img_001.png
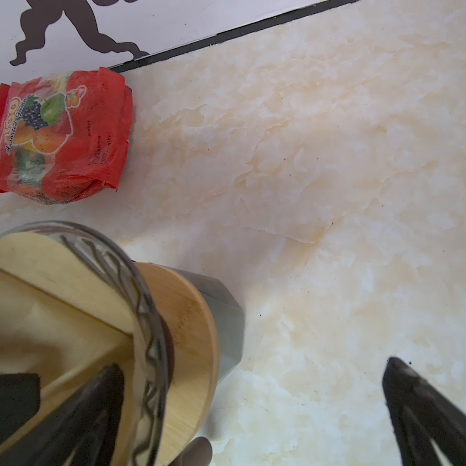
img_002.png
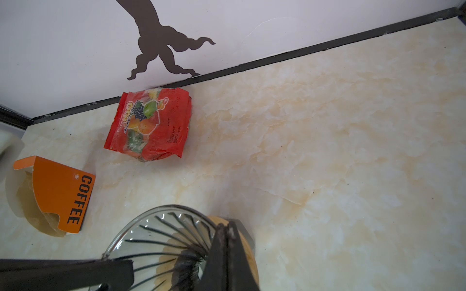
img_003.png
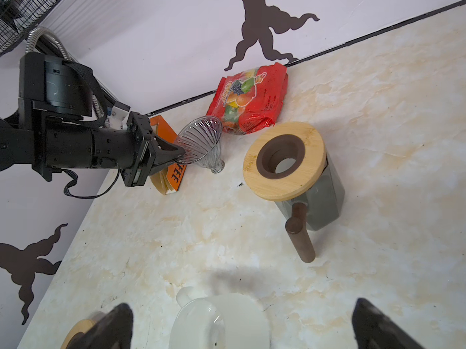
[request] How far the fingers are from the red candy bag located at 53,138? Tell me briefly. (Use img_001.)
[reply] About 32.6 cm.
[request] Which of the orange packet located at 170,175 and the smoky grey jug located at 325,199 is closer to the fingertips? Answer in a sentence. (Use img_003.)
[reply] Closer one's the smoky grey jug.
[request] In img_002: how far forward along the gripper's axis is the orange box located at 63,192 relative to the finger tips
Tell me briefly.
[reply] About 17.2 cm.
